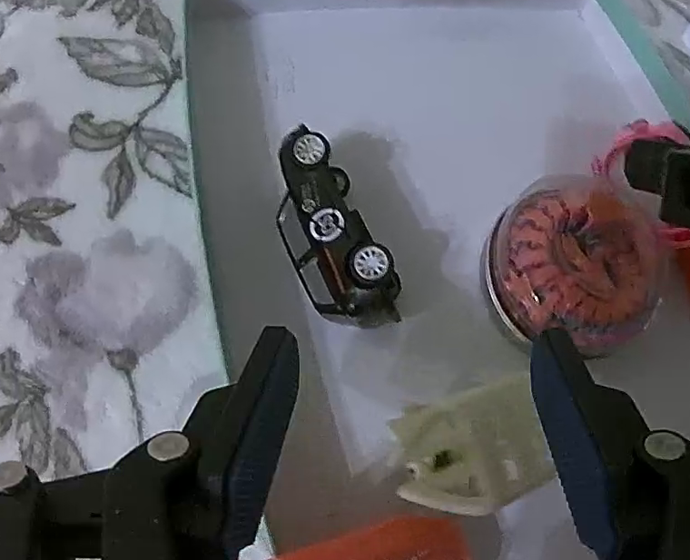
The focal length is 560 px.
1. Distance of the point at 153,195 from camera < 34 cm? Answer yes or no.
Yes.
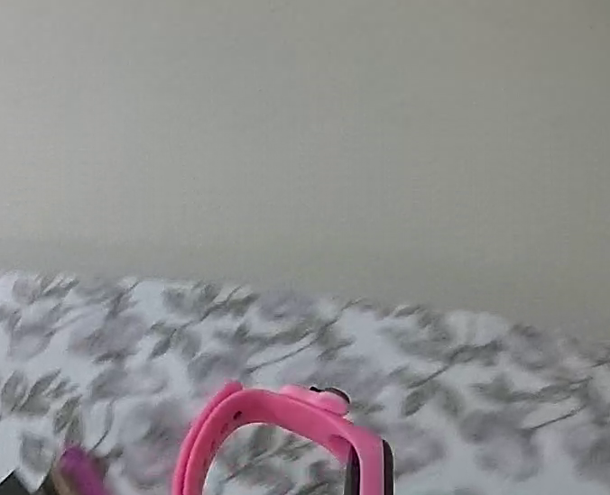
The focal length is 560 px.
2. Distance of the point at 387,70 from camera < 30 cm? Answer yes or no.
No.
